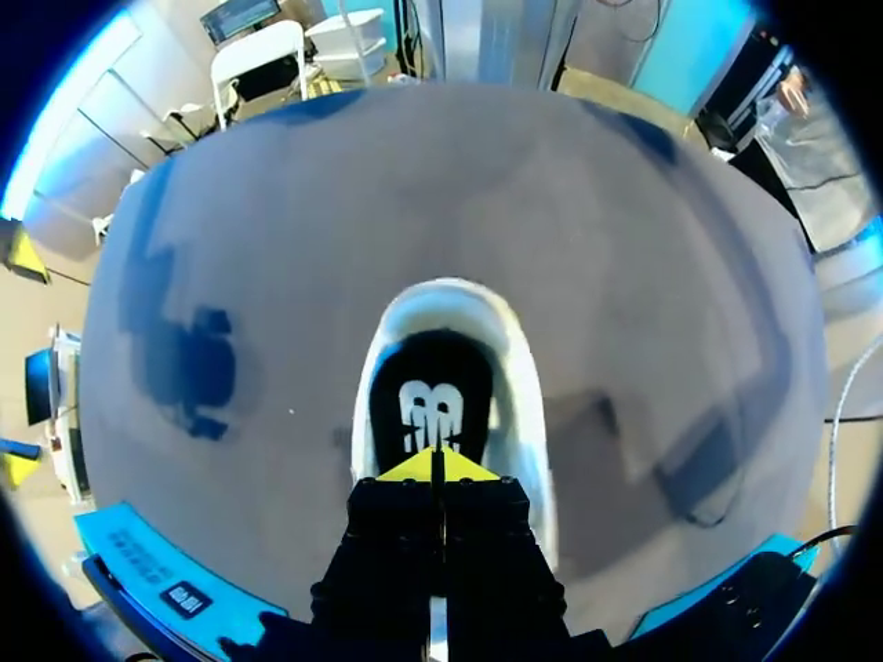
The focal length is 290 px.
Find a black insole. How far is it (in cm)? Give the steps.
Pixel: (433, 379)
Edge pixels: (370, 406), (491, 392)
Span in the image = √((491 − 370)² + (406 − 392)²) = 122 px
Actual span ≈ 5.4 cm
Distance = focal length × actual span / span in the image = 290 × 5.4 / 122 = 12.8 cm
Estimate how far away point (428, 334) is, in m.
0.113
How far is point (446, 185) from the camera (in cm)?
23.6
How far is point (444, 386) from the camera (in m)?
0.126
